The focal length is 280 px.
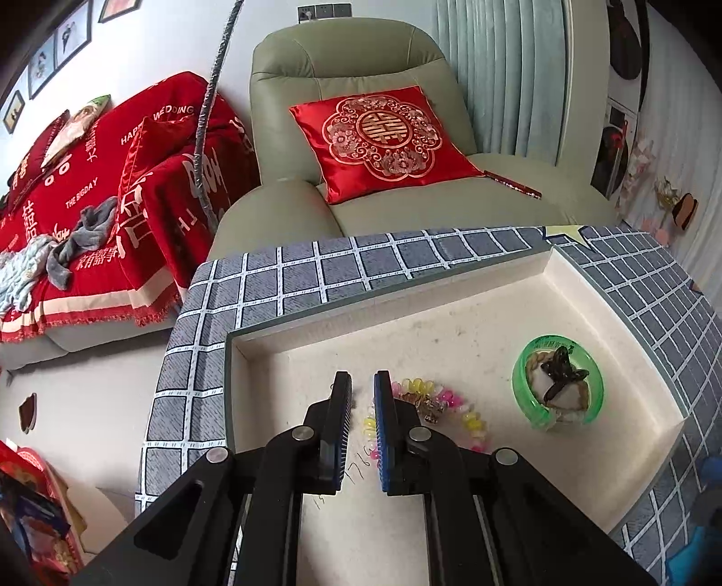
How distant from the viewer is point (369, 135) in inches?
23.68

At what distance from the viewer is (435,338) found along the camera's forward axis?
0.20 metres

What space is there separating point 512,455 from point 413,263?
0.22 m

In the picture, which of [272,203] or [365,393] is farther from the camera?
[272,203]

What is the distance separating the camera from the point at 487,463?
0.207ft

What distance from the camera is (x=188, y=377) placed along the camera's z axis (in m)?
0.18

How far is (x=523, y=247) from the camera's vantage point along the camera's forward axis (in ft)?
0.91

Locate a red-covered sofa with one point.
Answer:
(68,202)

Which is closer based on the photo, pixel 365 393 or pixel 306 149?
pixel 365 393

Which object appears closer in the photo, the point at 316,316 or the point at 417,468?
the point at 417,468

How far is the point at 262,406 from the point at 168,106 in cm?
131.1

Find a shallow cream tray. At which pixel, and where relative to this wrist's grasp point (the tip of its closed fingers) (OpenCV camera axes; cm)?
(452, 275), offset (6.7, -5.9, 7.1)

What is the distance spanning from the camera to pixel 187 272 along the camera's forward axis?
1.885 ft

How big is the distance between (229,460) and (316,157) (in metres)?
0.74

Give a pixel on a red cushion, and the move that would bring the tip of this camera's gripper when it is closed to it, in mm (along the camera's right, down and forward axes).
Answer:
(384, 135), offset (50, -471, 474)

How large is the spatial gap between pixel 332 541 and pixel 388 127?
0.78m

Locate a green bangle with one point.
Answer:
(556,390)

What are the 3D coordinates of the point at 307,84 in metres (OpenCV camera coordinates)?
(-0.184, -0.720, 0.667)

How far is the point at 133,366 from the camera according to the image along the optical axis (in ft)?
2.74

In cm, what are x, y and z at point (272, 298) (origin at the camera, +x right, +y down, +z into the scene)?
(-8.4, -0.9, 24.6)

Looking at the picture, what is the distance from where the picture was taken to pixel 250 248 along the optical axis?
384mm

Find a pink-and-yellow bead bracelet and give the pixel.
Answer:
[445,403]
